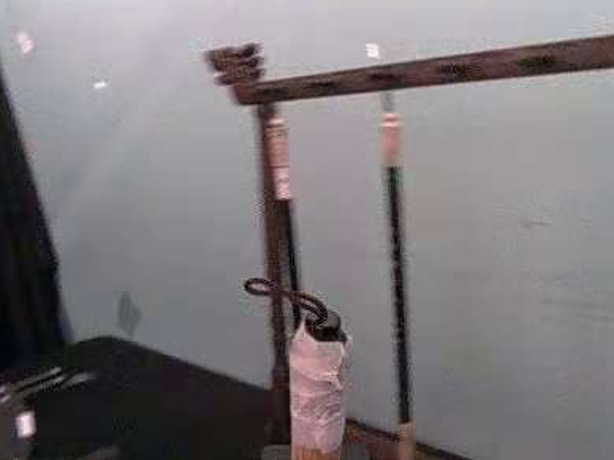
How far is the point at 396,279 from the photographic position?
35.5cm

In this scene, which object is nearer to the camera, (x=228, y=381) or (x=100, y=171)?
(x=228, y=381)

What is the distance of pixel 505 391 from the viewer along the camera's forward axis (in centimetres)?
52.3

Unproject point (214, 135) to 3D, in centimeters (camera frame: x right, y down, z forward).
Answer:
(-10.3, -10.4, 69.2)

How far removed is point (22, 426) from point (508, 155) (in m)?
0.404

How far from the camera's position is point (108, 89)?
2.652ft

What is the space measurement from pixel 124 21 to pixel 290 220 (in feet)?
1.548

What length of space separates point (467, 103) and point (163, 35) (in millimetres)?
380

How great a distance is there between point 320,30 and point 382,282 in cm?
23.4

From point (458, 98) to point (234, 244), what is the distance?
1.053ft

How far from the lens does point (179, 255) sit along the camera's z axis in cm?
79.4

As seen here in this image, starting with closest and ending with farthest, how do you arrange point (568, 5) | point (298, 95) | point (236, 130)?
point (298, 95) < point (568, 5) < point (236, 130)

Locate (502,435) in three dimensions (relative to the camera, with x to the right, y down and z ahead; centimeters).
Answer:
(16.9, 17.9, 53.5)

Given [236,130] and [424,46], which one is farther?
[236,130]

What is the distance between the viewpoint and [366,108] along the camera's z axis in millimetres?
551

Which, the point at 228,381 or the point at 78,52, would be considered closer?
the point at 228,381

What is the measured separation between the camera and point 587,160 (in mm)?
438

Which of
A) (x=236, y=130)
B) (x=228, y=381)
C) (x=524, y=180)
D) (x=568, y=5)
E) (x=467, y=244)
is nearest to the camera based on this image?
(x=568, y=5)

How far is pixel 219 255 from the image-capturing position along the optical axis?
2.431 feet

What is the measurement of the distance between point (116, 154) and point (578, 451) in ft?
2.122

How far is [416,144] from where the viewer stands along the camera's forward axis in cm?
52.7

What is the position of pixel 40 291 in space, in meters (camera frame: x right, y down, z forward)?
(-0.453, 0.105, 1.036)

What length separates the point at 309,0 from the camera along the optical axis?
1.852 ft
